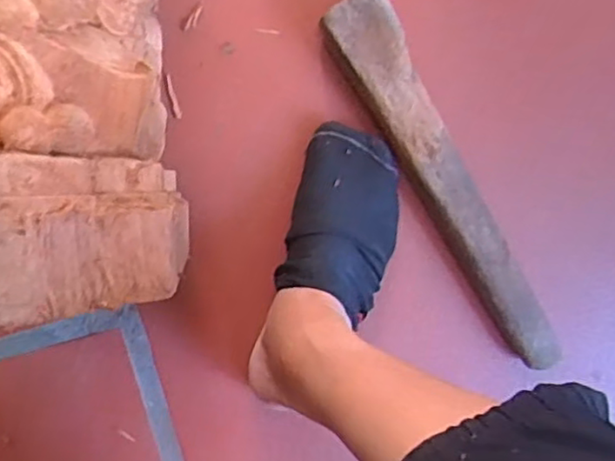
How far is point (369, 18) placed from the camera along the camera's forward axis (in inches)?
20.11

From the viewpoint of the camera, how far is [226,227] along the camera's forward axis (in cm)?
55.9

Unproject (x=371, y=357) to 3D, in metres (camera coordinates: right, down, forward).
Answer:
(0.040, 0.080, 0.420)

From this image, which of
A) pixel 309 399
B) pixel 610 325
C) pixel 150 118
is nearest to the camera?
pixel 150 118

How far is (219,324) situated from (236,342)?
2.1 cm

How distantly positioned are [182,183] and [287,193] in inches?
3.59

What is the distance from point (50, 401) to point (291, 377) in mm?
217

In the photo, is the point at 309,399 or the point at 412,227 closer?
the point at 309,399

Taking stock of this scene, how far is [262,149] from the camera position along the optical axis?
546 millimetres

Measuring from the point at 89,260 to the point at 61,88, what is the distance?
0.07m

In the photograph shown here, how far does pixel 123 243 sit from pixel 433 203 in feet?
1.00

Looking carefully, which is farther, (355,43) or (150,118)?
(355,43)

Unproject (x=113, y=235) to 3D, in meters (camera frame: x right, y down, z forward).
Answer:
(-0.086, 0.002, 0.290)

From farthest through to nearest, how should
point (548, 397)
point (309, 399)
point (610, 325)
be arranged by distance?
point (610, 325), point (309, 399), point (548, 397)

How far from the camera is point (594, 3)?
1.986 ft

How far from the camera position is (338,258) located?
512mm

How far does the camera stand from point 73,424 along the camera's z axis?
541 millimetres

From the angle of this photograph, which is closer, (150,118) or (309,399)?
(150,118)

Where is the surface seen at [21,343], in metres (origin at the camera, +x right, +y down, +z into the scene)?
(-0.236, 0.093, 0.533)

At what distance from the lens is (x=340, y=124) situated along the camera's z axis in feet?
1.76

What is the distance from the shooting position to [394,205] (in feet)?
1.79

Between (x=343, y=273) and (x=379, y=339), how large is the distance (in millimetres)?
93

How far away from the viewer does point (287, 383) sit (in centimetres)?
47.7
